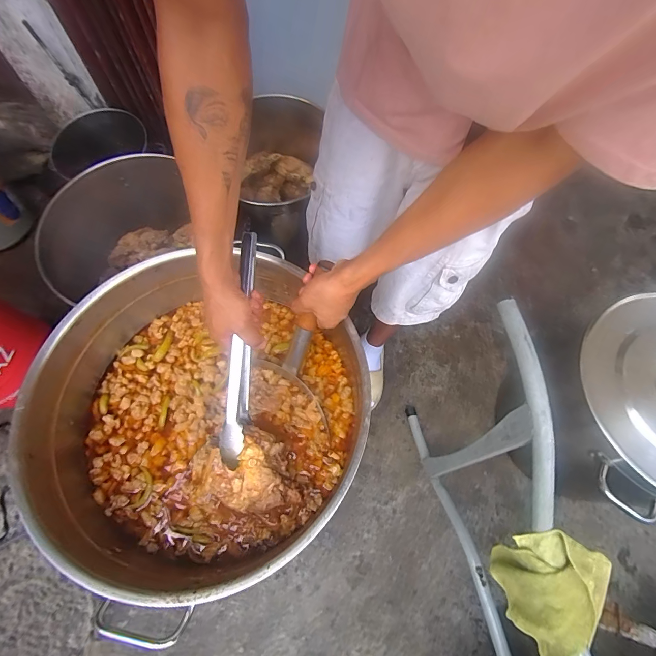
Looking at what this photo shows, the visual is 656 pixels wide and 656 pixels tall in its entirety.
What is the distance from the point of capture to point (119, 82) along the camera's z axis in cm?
115.1

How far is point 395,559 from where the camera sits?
966mm

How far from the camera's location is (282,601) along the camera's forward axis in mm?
912

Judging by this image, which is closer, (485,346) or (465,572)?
(465,572)

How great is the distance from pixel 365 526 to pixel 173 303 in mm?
788

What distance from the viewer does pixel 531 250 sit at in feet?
4.45

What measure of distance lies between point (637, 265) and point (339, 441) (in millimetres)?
1360

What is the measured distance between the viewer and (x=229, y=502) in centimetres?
54.0

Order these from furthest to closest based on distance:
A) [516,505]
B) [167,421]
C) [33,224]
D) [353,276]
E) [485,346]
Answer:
[33,224]
[485,346]
[516,505]
[167,421]
[353,276]

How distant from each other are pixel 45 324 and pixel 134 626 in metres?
0.90

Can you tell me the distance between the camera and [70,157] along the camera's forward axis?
3.740 feet

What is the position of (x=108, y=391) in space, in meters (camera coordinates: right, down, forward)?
(-0.403, 0.116, 0.639)

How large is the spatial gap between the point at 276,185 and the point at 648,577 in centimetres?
161.2

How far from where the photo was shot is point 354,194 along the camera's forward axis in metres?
0.63

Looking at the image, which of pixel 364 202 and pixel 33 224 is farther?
pixel 33 224

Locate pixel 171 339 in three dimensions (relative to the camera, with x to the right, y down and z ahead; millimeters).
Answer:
(-308, 23, 684)

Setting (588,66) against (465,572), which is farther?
(465,572)

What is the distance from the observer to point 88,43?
41.57 inches

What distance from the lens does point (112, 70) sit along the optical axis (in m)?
1.12

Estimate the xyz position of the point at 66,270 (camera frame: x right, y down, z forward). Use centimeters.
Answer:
(-65.0, -14.4, 86.6)

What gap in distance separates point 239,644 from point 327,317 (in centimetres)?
93.9

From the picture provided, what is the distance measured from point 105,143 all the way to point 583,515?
1960 mm

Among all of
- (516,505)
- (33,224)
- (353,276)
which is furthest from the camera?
(33,224)
